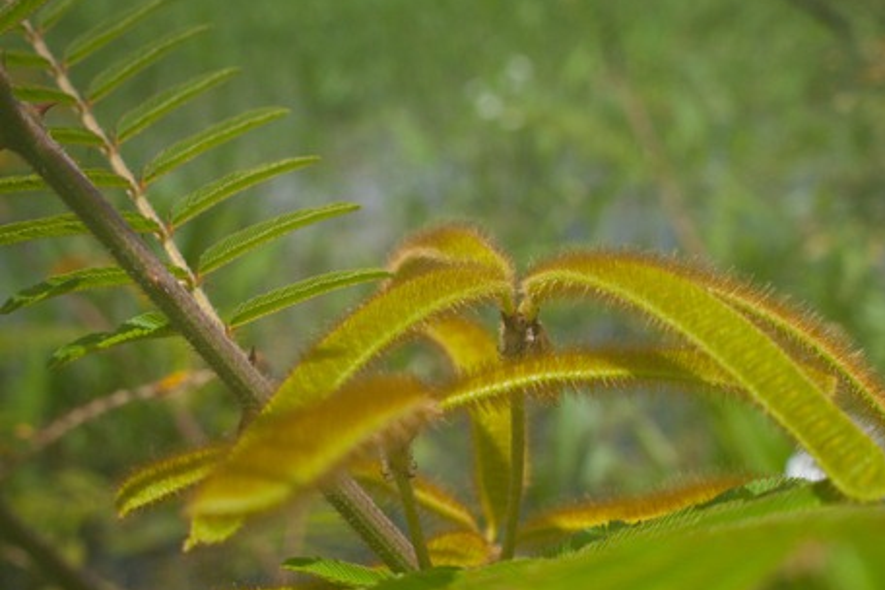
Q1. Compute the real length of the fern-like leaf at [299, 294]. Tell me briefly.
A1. At full length, the fern-like leaf at [299, 294] measures close to 2.7 cm.

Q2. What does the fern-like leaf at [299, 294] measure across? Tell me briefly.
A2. The physical width of the fern-like leaf at [299, 294] comes out to 0.3 cm.

